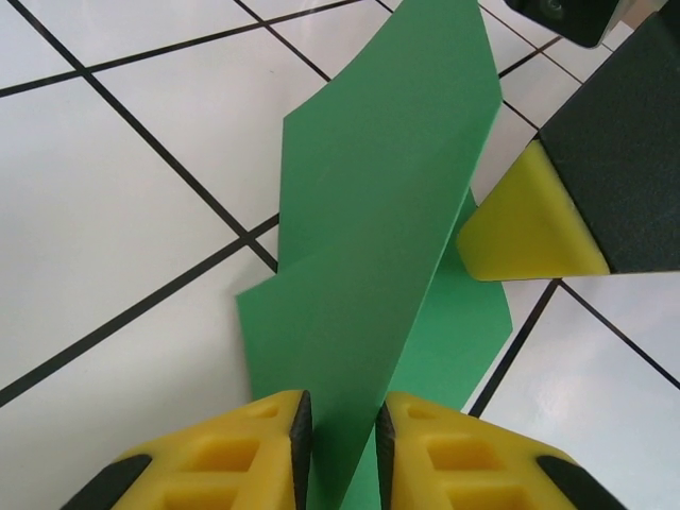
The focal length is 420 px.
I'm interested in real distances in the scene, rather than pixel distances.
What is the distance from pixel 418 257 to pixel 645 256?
4.9cm

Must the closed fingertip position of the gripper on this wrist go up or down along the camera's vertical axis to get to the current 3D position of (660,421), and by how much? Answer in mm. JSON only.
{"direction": "down", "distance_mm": 32}

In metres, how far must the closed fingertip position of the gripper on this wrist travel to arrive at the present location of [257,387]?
0.039

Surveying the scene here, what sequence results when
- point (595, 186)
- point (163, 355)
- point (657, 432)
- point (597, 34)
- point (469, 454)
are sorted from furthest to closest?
point (657, 432), point (597, 34), point (163, 355), point (595, 186), point (469, 454)

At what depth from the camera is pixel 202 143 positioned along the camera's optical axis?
169mm

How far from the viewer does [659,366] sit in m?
0.185

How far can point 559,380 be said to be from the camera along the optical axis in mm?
163

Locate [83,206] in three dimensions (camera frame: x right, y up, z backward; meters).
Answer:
(-0.085, 0.017, -0.139)

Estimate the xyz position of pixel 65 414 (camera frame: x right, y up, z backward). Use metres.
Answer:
(-0.071, -0.041, -0.108)

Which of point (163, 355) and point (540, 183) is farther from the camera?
point (163, 355)

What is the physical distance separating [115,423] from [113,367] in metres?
0.015

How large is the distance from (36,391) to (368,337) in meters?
0.089

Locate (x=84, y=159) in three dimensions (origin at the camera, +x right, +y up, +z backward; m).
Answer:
(-0.090, 0.035, -0.148)

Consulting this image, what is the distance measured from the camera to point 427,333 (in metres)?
0.154

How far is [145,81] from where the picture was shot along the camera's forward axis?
17.8cm

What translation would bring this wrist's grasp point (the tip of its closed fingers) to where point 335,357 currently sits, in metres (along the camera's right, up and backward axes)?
(-0.002, 0.011, -0.002)

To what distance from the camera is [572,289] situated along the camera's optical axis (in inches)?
7.59

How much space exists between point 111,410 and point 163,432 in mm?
15

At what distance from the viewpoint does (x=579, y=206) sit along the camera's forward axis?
0.094 metres

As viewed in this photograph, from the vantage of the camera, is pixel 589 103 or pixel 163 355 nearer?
pixel 589 103

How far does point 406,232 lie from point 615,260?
0.046 metres

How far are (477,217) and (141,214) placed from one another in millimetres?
111

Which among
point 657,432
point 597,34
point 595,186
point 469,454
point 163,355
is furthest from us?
point 657,432

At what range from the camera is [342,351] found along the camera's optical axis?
0.094 metres

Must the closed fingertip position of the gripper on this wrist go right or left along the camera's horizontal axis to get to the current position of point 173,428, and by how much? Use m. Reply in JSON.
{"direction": "left", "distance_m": 0.046}

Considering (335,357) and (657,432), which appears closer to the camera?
(335,357)

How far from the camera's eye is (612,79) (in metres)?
0.091
